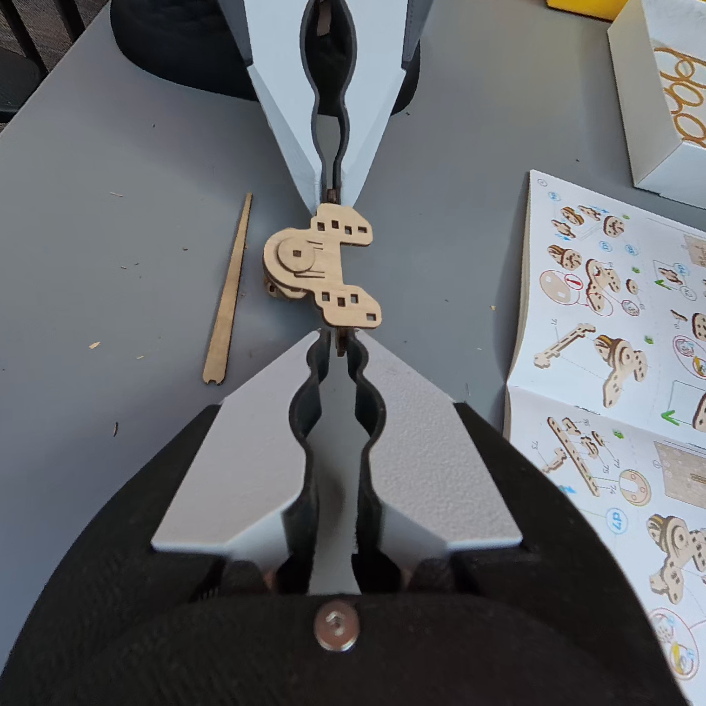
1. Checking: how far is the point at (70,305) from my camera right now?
Approximately 156 millimeters.
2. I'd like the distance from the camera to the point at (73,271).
Approximately 162 millimeters.
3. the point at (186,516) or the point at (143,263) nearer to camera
The point at (186,516).
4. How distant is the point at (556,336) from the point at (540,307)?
Approximately 16 millimeters.
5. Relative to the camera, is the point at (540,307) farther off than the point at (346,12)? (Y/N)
Y.
